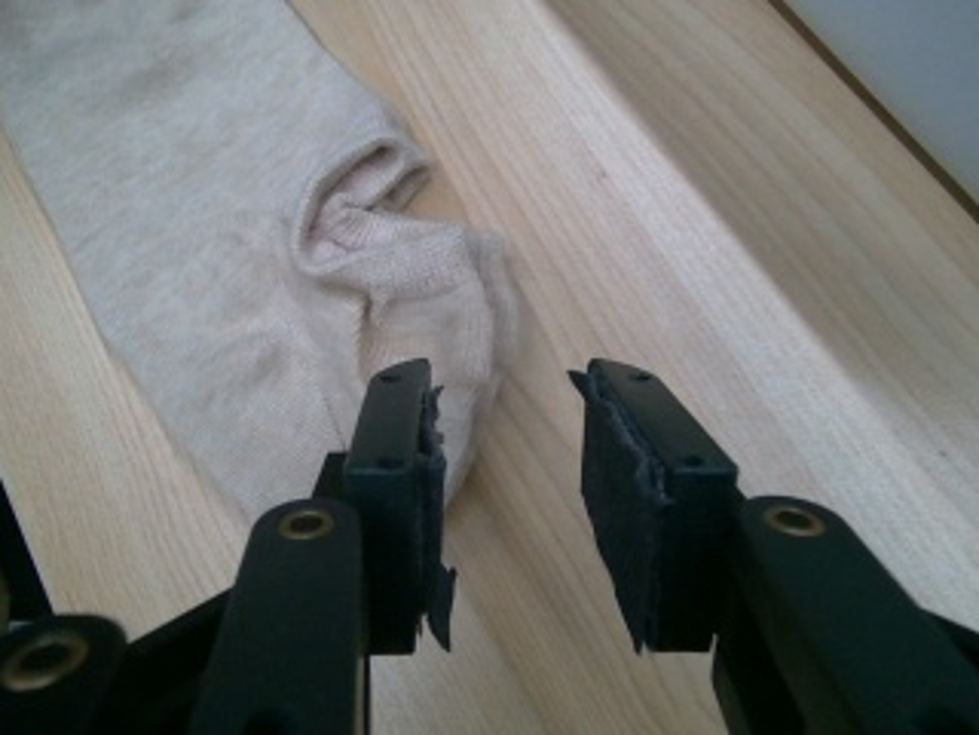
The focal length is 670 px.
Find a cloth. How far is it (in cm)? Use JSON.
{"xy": [224, 166], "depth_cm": 17.0}
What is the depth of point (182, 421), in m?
0.15
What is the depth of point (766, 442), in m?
0.14
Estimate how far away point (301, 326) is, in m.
0.16
